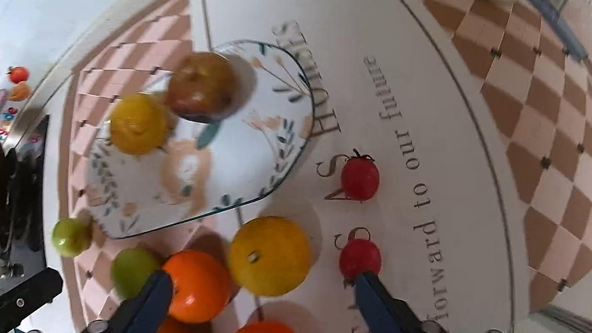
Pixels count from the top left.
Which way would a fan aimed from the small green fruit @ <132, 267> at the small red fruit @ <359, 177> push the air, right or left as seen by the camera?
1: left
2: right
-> 2: right
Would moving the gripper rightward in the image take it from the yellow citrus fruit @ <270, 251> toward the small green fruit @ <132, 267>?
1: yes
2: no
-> 2: no
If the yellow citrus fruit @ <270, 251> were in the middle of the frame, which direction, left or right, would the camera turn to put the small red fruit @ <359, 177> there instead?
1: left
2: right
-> 2: right
